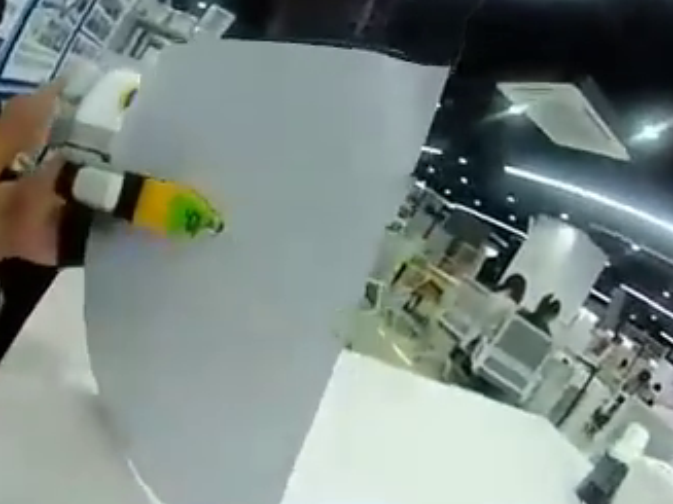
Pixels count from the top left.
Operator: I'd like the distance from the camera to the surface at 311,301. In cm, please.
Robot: 18.7
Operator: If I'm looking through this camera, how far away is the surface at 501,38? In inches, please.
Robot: 113.3
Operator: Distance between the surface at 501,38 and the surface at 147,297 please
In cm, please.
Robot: 342.0
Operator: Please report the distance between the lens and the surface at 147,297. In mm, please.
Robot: 243
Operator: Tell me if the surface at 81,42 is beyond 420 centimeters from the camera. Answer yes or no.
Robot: no
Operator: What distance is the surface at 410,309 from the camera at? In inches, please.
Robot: 187.3
